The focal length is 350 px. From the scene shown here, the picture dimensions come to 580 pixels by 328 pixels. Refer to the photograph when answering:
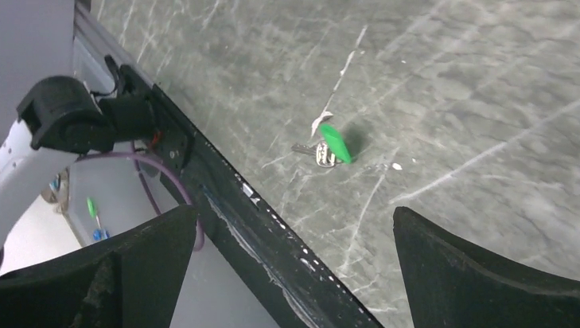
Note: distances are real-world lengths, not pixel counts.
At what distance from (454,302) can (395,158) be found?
20.2 cm

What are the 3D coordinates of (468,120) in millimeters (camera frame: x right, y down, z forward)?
(125, -30, 236)

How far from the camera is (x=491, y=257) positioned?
0.284ft

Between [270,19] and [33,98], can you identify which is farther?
[33,98]

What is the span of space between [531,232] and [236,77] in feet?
1.023

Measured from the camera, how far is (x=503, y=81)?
21.7 centimetres

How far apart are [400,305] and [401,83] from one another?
191 mm

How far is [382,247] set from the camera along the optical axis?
0.301 metres

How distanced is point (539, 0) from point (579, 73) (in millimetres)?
50

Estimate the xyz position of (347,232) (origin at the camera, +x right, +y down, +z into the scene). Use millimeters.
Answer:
(55, 65, 324)

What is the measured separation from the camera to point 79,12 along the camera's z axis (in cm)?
63.0

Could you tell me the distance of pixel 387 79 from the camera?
0.271 meters

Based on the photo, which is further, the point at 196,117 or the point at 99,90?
the point at 99,90

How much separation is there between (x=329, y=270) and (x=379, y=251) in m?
0.066

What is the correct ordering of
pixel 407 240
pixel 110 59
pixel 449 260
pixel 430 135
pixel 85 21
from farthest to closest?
pixel 85 21 > pixel 110 59 > pixel 430 135 > pixel 407 240 > pixel 449 260

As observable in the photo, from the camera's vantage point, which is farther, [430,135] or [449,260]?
[430,135]

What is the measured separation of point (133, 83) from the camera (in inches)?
20.92

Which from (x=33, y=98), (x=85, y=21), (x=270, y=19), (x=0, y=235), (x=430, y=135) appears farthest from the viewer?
(x=85, y=21)

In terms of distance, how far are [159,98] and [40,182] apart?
0.183m

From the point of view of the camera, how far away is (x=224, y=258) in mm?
462

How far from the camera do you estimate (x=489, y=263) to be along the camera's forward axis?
0.082 metres

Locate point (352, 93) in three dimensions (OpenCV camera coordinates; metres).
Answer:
(0.053, -0.060, 0.294)

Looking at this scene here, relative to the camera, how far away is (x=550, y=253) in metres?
0.216
